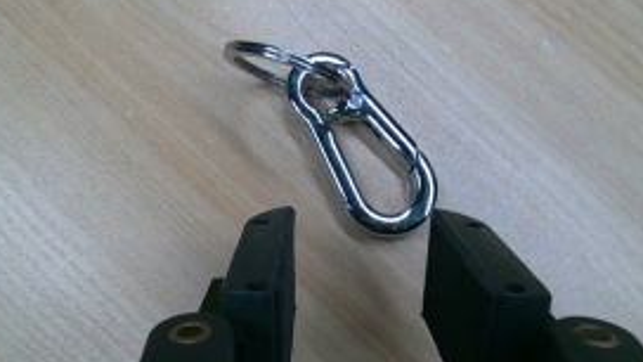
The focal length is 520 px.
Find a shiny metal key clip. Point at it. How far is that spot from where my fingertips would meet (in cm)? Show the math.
Where the fingertips would meet: at (358, 264), depth ≈ 11.2 cm
Shiny metal key clip: at (325, 67), depth ≈ 12.8 cm
Ahead = object depth − fingertip depth = 12.8 − 11.2 = 1.6 cm
Right of the fingertips ≈ -0.7 cm
Down from the fingertips ≈ -4.8 cm
Straight-line distance = √(ahead² + right² + down²) = √(1.6² + (-0.7)² + (-4.8)²) = 5.1 cm
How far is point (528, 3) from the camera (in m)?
0.13
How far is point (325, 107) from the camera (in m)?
0.13
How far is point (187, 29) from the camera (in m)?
0.13
